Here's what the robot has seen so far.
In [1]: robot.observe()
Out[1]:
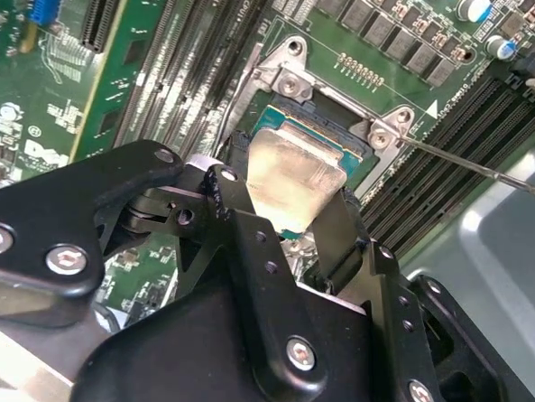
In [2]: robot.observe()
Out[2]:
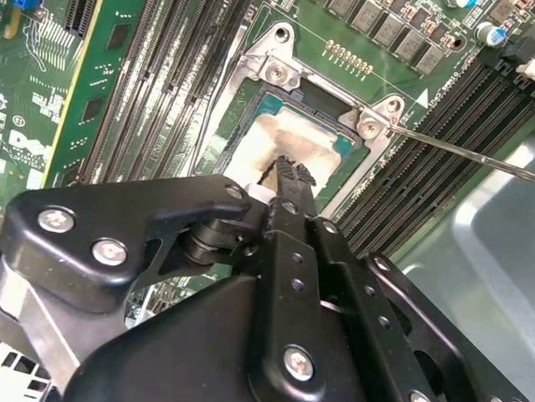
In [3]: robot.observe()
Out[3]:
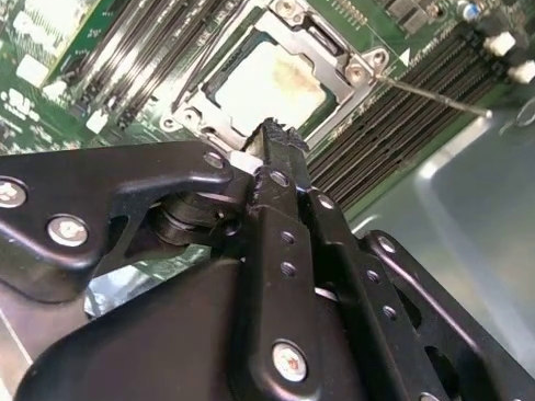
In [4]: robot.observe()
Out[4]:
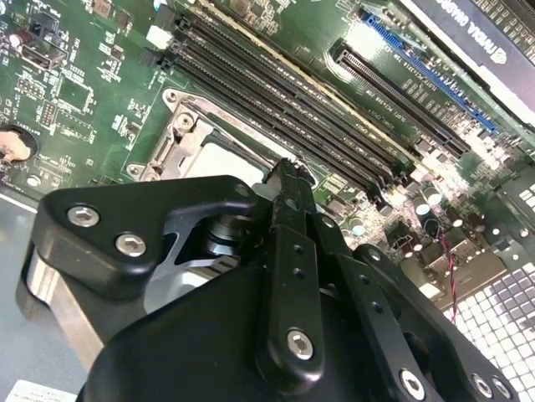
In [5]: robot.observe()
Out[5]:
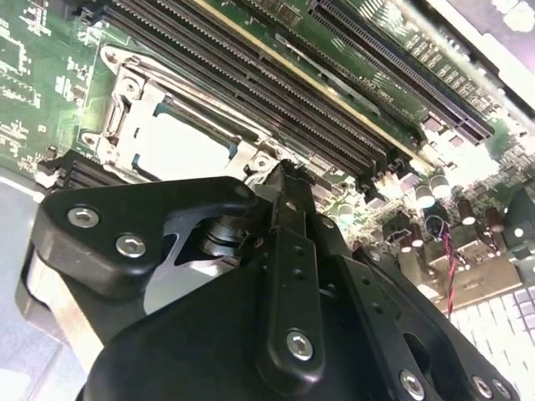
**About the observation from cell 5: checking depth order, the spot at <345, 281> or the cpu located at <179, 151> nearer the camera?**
The spot at <345, 281>, it seems.

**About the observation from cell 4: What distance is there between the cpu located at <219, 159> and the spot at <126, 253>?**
It comes to 125 millimeters.

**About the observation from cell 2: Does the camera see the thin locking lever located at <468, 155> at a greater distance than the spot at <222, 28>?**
No.

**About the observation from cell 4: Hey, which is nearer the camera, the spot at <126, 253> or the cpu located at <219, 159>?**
The spot at <126, 253>, I think.

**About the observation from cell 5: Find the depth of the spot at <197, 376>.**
55 millimeters or so.

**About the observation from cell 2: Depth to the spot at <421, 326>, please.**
That's 103 millimeters.

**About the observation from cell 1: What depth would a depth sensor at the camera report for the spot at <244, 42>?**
The depth is 137 millimeters.

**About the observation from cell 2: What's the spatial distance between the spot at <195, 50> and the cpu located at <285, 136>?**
Around 50 millimeters, point to point.

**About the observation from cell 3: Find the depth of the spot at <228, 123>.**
I'd say 215 millimeters.

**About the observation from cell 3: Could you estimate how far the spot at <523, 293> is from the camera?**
Close to 166 millimeters.

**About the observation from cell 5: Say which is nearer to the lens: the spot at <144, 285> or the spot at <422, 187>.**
The spot at <144, 285> is the nearer one.

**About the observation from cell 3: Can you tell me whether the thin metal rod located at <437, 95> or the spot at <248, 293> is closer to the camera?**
The spot at <248, 293>, I think.

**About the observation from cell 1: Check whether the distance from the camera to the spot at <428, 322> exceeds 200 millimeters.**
No.

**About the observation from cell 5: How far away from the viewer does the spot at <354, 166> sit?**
160 millimeters.

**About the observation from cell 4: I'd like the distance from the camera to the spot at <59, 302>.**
70 millimeters.

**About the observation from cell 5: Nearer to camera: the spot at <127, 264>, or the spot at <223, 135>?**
The spot at <127, 264> is the nearer one.

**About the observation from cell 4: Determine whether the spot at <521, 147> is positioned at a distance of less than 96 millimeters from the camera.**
No.

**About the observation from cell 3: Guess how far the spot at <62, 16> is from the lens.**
Approximately 188 millimeters.

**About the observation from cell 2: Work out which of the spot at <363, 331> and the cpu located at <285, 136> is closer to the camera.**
Pretty sure it's the spot at <363, 331>.

